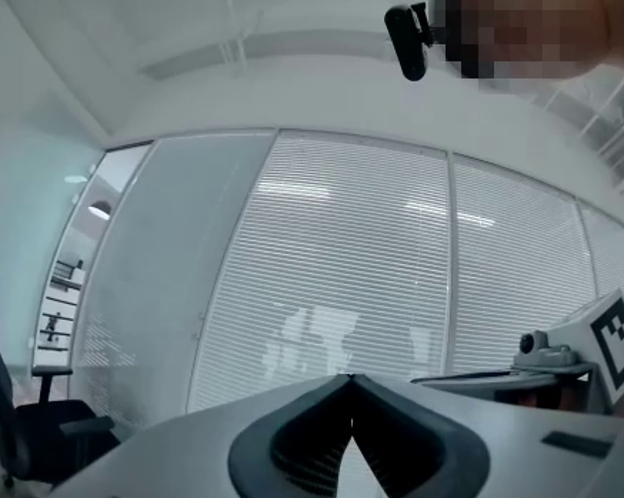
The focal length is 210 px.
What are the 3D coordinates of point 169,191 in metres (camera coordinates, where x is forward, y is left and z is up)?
(1.332, 0.953, 0.391)

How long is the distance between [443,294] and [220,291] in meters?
1.030

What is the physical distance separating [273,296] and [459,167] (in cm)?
124.5

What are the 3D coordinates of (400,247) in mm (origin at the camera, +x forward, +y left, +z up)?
(940, -407, 12)

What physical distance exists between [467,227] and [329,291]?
76.4 centimetres

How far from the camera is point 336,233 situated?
1.021 m

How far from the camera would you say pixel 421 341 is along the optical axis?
76.3 cm

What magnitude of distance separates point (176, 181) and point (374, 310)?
1472 millimetres

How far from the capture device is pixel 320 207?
42.90 inches

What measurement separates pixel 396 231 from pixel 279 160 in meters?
0.802

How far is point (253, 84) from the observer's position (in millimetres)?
1635

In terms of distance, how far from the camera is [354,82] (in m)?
1.171

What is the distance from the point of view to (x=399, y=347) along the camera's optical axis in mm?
773

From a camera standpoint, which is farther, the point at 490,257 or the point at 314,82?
the point at 314,82

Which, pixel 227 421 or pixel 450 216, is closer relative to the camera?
pixel 227 421

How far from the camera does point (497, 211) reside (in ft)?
3.013

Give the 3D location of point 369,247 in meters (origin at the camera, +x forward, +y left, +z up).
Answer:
(0.966, -0.262, 0.009)

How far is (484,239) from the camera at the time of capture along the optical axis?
2.869ft

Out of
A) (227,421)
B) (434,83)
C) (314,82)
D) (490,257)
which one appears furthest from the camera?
(314,82)

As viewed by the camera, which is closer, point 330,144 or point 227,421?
point 227,421

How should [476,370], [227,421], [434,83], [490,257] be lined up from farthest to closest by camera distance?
[434,83], [490,257], [476,370], [227,421]

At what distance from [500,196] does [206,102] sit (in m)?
2.321

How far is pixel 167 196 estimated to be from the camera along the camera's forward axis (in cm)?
131.8
